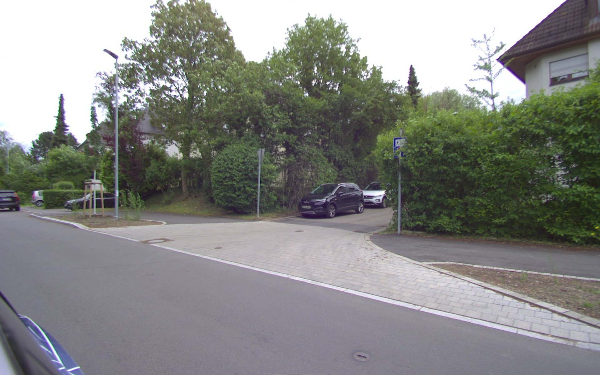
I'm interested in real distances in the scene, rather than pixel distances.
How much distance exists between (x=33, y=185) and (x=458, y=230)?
50.5 meters

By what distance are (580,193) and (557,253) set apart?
159cm

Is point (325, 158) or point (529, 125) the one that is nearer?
point (529, 125)

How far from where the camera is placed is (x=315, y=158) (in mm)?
17339

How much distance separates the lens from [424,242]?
26.3ft

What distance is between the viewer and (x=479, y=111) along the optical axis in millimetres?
9110

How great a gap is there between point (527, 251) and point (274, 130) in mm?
12685

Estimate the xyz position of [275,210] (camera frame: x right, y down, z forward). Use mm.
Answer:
(-1041, 1212, 16008)

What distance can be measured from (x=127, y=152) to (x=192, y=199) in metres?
6.29

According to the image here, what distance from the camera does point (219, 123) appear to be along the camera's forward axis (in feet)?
57.9

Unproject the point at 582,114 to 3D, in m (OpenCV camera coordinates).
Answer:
(6.77, -1.64, 7.35)

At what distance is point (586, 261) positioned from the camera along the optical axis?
584 centimetres

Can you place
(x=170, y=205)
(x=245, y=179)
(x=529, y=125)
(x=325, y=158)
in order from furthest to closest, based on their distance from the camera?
(x=170, y=205) → (x=325, y=158) → (x=245, y=179) → (x=529, y=125)

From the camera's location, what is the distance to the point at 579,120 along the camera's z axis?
709 cm

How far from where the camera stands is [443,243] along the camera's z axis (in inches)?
310

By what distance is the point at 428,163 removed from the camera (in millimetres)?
8959

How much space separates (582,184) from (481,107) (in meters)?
3.22

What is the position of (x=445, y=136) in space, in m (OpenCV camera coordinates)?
(4.32, -1.39, 8.94)

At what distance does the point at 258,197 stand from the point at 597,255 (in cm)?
1175

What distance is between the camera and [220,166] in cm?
1534

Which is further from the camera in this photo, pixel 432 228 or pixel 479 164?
pixel 432 228

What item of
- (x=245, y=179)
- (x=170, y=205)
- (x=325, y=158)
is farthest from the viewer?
(x=170, y=205)

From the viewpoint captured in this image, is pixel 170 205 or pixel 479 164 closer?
pixel 479 164
